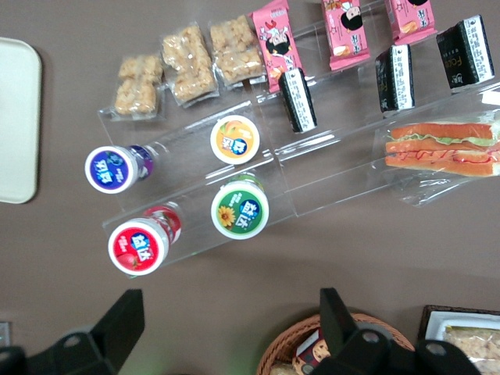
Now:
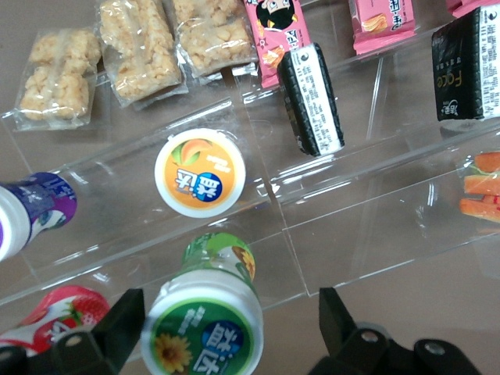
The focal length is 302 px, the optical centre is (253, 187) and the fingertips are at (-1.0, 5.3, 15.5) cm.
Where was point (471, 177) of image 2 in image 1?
[388, 143]
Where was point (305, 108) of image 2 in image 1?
[293, 104]
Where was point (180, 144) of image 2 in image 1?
[224, 123]
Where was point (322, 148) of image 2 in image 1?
[303, 127]
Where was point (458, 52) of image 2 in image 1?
[384, 71]
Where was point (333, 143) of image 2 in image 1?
[310, 124]
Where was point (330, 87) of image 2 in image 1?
[308, 92]
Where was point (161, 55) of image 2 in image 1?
[204, 72]
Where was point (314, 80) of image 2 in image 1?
[298, 88]
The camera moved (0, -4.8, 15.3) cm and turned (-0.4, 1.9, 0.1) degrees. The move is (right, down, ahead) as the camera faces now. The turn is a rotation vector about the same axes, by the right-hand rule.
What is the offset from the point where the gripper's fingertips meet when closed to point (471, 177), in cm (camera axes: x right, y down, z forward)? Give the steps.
Match in image 1: (388, 143)
Lens distortion: small
With the camera's turn undone = (388, 143) rotated by (0.4, -1.9, -0.1) degrees = (376, 141)
Shift in x = 376 - 471 = -95 px
Pixels from centre = 376 - 253 = 123 px
Depth = (focal length · move right - pixels from centre · move ahead) / shift = (302 · 0 - 123 · 15.3) / (-95) = (0 - 1881.9) / (-95) = -1881.9 / (-95) = 19.8 cm
Right of the camera ≈ 14.5 cm
Down from the camera ≈ -0.7 cm
Offset = (right, down, depth) - fingertips = (14.5, -0.7, 19.8) - (-1.0, 5.3, 15.5) = (15.5, -6.0, 4.3) cm
If I closed now, would that point be between the fingertips? no
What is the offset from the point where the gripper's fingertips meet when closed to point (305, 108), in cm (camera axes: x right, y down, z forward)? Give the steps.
Match in image 1: (293, 104)
Lens distortion: small
With the camera's turn undone = (293, 104) rotated by (0.4, -1.9, -0.1) degrees = (283, 102)
Shift in x = 283 - 305 = -22 px
Pixels from centre = 283 - 253 = 30 px
Depth = (focal length · move right - pixels from centre · move ahead) / shift = (302 · 0 - 30 · 15.3) / (-22) = (0 - 459) / (-22) = -459 / (-22) = 20.9 cm
Right of the camera = (x - centre x) · depth / focal length = (305 - 253) · 20.9 / 302 = 3.6 cm
Down from the camera = (y - centre y) · depth / focal length = (108 - 187) · 20.9 / 302 = -5.5 cm
Offset = (right, down, depth) - fingertips = (3.6, -5.5, 20.9) - (-1.0, 5.3, 15.5) = (4.6, -10.8, 5.4) cm
If I closed now, would that point be between the fingertips? no
